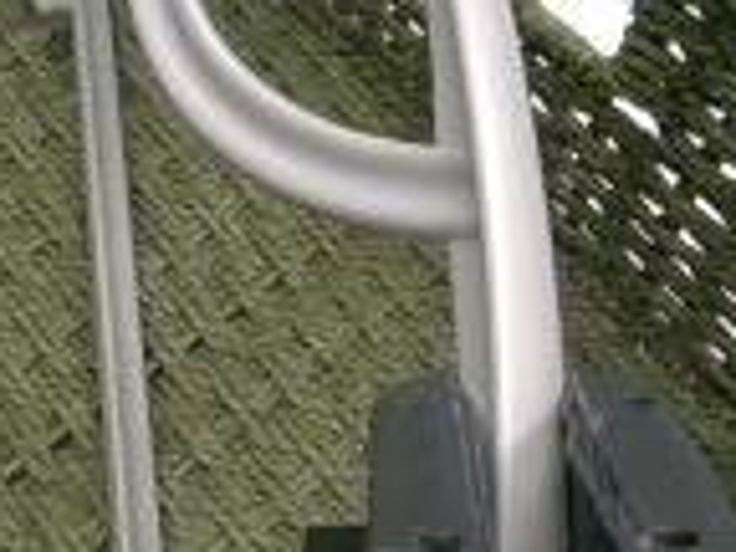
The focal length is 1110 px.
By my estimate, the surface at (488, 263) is 10 centimetres from the camera.
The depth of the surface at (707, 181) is 22 centimetres.
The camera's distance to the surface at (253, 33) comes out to 32 centimetres.
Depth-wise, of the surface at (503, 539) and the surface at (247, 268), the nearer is the surface at (503, 539).
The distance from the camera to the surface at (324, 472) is 25 centimetres.
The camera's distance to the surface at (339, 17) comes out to 31 centimetres.
